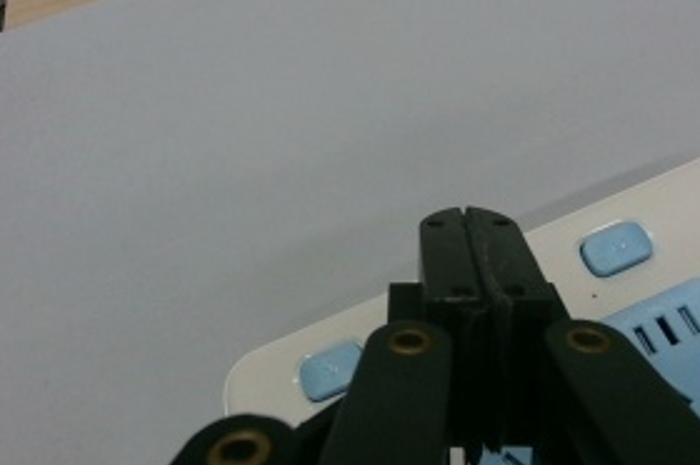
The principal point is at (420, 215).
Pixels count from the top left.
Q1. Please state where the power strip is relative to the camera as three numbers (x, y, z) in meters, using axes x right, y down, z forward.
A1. (0.072, 0.012, 0.145)

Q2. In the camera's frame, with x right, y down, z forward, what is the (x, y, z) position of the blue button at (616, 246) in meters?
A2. (0.054, 0.008, 0.148)

